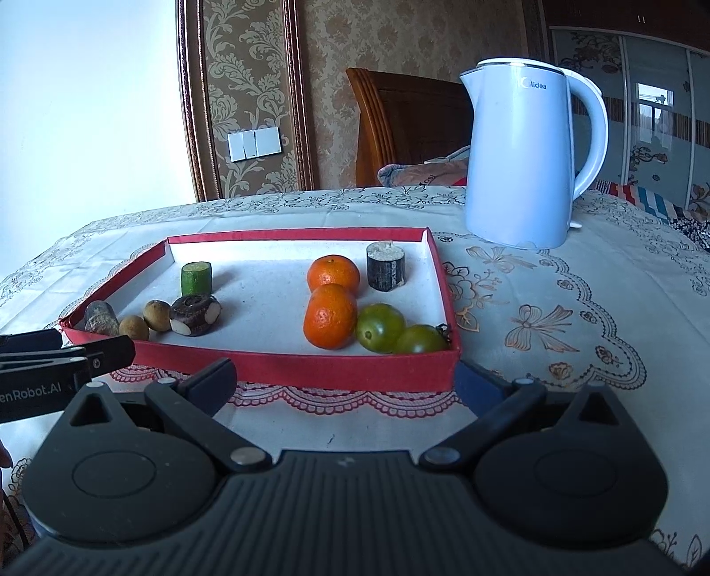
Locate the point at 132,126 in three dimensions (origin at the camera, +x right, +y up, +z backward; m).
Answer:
(-0.627, 0.455, -0.751)

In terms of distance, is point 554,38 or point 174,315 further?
point 554,38

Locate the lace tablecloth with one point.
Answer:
(555, 319)

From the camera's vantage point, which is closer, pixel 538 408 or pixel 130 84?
pixel 538 408

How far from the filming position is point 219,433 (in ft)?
0.204

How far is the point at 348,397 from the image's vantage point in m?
0.191

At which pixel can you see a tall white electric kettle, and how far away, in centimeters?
(519, 160), 32.9 centimeters

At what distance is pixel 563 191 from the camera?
1.092 ft

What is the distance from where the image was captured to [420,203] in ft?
1.763

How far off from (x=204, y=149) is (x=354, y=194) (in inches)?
21.93

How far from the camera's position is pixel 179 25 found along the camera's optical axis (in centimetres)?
65.4

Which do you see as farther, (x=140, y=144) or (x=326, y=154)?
(x=326, y=154)

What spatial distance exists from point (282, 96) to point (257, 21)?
28.8 cm

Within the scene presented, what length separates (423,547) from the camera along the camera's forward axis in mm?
34

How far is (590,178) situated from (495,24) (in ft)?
7.106

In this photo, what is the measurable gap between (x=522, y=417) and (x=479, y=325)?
0.181 m

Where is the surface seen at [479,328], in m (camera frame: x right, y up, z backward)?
(0.103, -0.037, -0.235)

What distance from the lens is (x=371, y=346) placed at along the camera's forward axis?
0.210 metres

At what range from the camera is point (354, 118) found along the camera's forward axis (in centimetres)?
121.5
